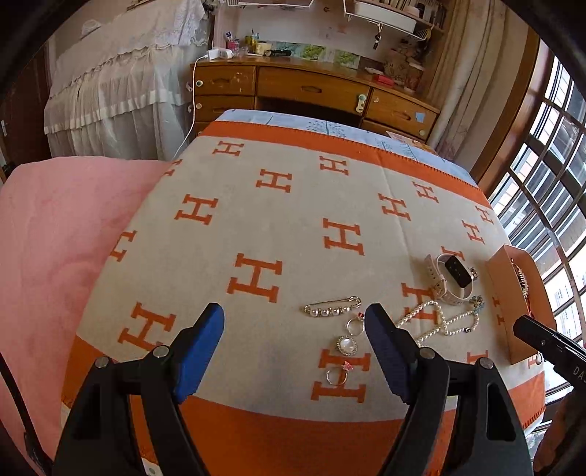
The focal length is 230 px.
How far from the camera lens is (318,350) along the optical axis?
0.173 m

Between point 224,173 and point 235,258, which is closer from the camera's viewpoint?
point 235,258

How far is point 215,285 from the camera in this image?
19.6 cm

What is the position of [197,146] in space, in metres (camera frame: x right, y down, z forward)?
(-0.160, -0.175, 0.334)

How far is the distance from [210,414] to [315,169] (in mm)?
328

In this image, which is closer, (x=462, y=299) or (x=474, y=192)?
(x=462, y=299)

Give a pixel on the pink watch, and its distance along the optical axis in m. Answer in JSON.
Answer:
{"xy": [452, 278], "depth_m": 0.233}

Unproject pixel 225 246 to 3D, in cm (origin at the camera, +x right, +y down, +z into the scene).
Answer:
(-6.7, -0.2, 22.2)

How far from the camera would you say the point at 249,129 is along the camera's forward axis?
387 mm

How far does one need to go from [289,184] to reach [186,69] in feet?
3.587

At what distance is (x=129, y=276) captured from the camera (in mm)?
186

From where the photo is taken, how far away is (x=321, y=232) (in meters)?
0.249

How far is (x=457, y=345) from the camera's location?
18.0cm

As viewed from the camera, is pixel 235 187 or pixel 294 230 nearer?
pixel 294 230

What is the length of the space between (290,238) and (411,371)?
0.189 meters

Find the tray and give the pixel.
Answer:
(513, 293)

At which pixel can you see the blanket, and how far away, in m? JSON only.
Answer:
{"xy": [278, 227], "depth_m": 0.246}

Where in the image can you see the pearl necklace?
(443,323)

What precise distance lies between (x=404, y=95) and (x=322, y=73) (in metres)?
0.369

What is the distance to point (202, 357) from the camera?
0.271 feet

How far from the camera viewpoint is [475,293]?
22.4 cm

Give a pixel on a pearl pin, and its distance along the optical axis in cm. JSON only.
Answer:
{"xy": [332, 307], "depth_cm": 19.8}
